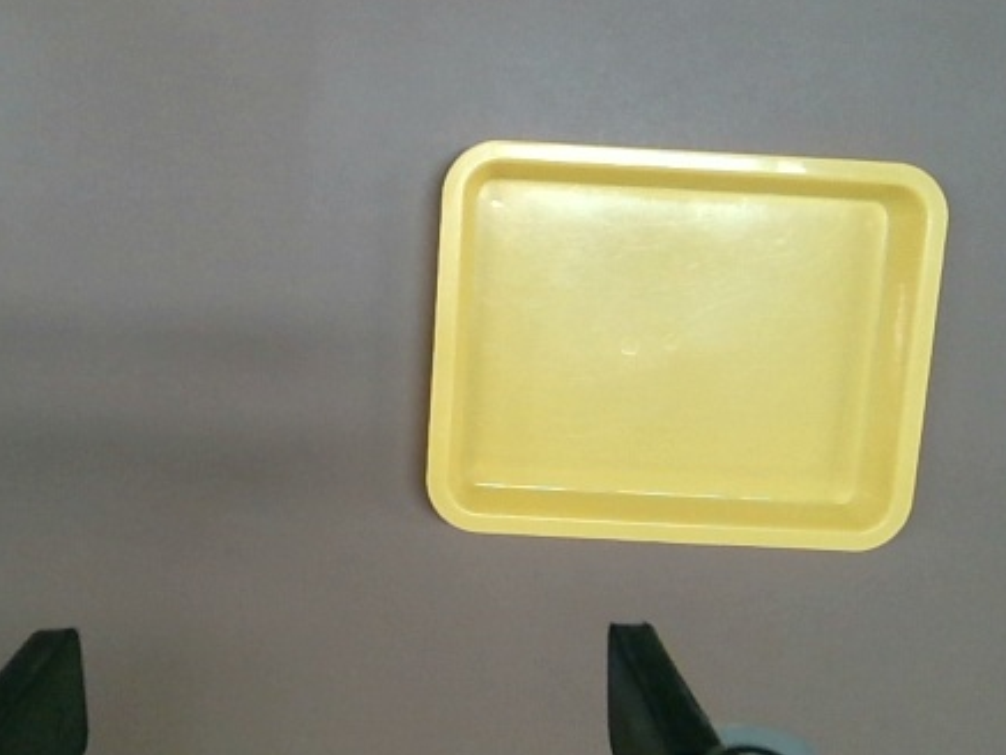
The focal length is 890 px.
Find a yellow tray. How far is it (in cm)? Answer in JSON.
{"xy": [684, 339], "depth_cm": 61.7}
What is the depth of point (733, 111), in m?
0.597
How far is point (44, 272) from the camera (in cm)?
61.5
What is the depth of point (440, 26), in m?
0.592
